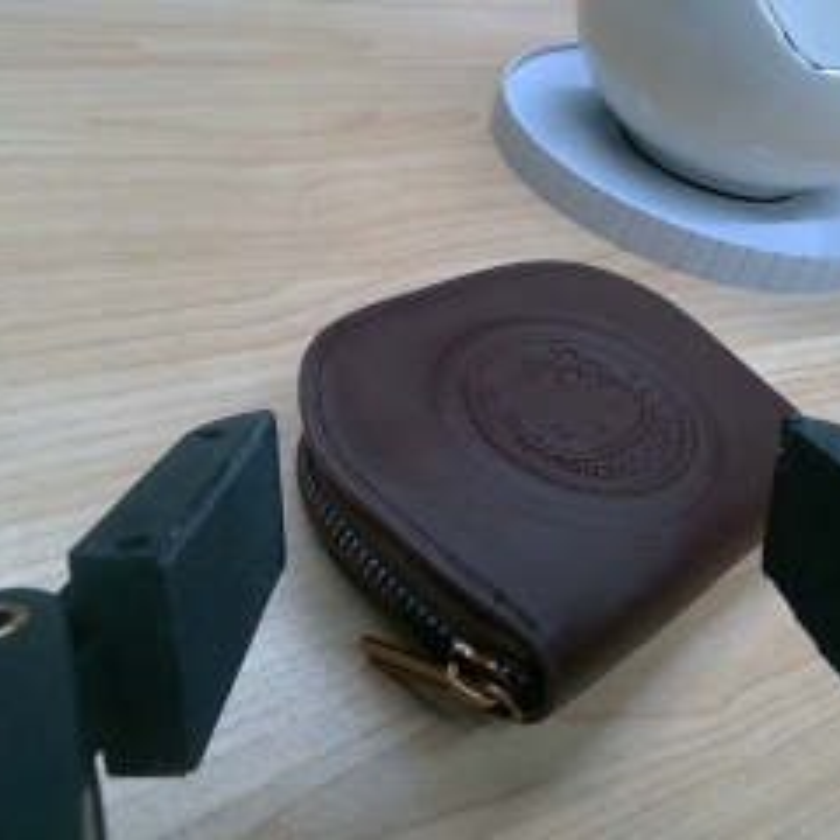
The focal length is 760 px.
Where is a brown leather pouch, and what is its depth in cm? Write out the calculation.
Location: (537, 453)
Endpoints: (393, 297), (657, 628)
Span in the image = √((657 − 393)² + (628 − 297)²) = 423 px
Physical span ≈ 8.7 cm
Distance from the camera = focal length × physical span ÷ span in the image = 760 × 8.7 ÷ 423 = 15.6 cm
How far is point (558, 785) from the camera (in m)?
0.133
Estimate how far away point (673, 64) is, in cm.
23.1
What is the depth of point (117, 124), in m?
0.247
